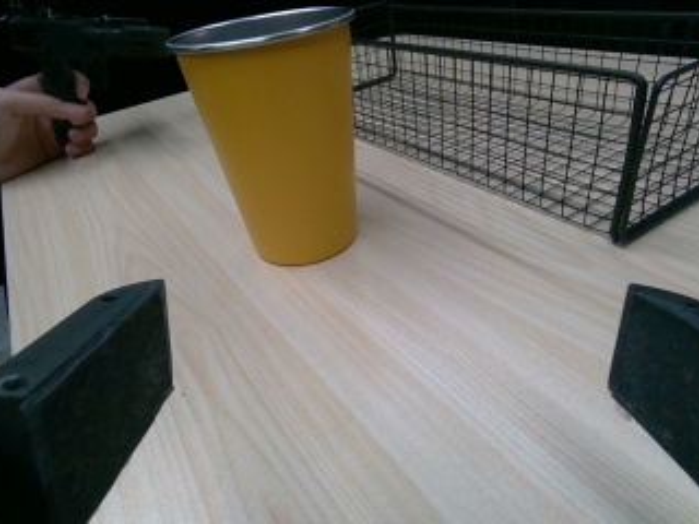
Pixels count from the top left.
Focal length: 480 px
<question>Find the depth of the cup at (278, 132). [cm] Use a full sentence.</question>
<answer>The camera sees the cup at (278, 132) at a depth of 20.2 cm.</answer>
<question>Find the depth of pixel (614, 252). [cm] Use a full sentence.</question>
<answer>The camera sees pixel (614, 252) at a depth of 22.5 cm.</answer>
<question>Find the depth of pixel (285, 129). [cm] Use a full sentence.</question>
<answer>The camera sees pixel (285, 129) at a depth of 20.2 cm.</answer>
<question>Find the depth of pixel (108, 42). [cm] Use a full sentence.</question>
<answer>The camera sees pixel (108, 42) at a depth of 39.4 cm.</answer>
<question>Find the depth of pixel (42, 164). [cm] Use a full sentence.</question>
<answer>The camera sees pixel (42, 164) at a depth of 45.7 cm.</answer>
